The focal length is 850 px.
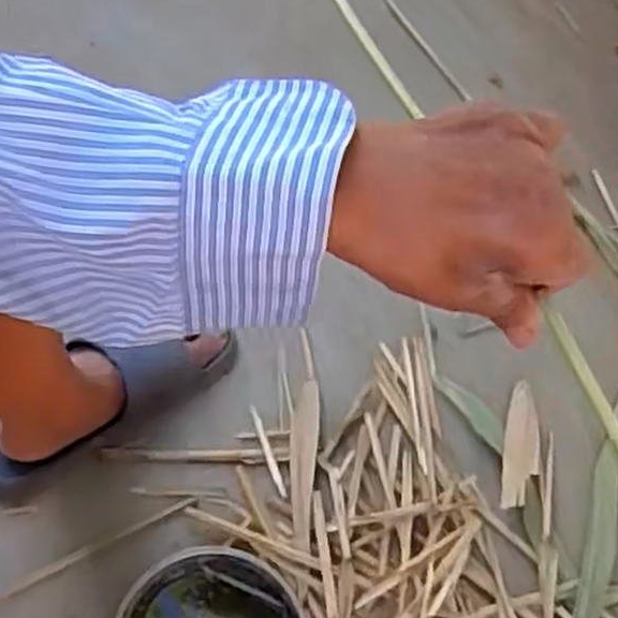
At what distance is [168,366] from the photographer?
85.2 centimetres

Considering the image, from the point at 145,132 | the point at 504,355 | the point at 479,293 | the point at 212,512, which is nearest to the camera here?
the point at 145,132

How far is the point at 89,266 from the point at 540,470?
0.622 meters

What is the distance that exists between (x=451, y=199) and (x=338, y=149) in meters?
0.047

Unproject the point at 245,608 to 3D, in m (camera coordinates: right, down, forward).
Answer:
(-0.059, 0.267, 0.785)

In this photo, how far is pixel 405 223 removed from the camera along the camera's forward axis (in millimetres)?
319

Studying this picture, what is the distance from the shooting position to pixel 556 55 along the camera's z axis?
1.081m

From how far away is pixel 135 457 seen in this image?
825mm

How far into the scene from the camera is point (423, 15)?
1.097 meters

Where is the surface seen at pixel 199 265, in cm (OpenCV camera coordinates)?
(-4.4, -1.8, 33.7)

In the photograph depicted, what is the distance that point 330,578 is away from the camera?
2.577ft

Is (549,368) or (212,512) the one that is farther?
(549,368)

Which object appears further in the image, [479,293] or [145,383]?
[145,383]

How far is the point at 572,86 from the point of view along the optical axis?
3.498 ft

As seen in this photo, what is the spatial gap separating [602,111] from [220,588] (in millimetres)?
713

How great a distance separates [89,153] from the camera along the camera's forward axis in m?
0.316

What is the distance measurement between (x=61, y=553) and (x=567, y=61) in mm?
824

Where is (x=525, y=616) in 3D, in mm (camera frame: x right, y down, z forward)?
(191, 272, 794)

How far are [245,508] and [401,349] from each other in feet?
0.775

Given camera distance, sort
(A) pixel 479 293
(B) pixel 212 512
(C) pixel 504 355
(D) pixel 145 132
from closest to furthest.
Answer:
(D) pixel 145 132
(A) pixel 479 293
(B) pixel 212 512
(C) pixel 504 355

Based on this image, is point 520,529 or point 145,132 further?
point 520,529

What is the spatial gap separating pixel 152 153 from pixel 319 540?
0.556m

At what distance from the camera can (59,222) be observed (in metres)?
0.324
